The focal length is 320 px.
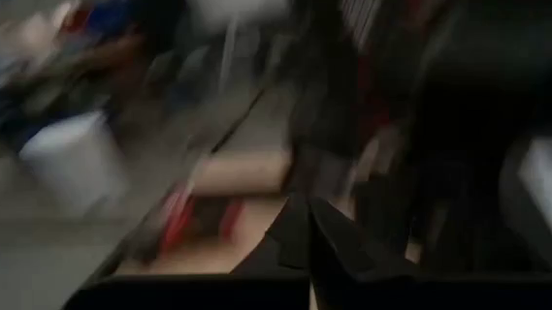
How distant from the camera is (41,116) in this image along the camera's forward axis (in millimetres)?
3302

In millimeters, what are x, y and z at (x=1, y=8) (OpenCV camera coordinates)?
(-3396, -1818, 3933)

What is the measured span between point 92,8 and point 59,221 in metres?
2.858

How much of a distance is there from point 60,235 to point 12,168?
7.407 feet

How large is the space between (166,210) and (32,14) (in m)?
4.874

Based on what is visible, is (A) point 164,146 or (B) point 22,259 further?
(A) point 164,146

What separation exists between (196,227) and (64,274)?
1830mm

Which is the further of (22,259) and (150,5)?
(150,5)

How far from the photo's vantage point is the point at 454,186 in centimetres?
13.3

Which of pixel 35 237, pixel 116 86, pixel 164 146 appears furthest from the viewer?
pixel 116 86

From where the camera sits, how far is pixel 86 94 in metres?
3.394

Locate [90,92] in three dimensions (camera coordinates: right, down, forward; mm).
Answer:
(-2026, -683, 3452)

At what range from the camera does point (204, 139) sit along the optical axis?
322.4 cm

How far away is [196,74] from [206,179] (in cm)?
251.6

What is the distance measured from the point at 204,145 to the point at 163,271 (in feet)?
8.678

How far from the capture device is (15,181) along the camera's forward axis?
3398mm

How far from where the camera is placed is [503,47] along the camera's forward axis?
0.115 metres

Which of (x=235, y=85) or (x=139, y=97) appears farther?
(x=235, y=85)

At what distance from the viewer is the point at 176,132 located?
11.813 feet

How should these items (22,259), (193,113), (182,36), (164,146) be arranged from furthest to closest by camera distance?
(193,113), (164,146), (182,36), (22,259)

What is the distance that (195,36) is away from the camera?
9.536ft

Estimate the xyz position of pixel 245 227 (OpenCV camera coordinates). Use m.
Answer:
(-0.052, 0.126, 0.548)

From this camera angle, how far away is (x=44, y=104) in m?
3.271
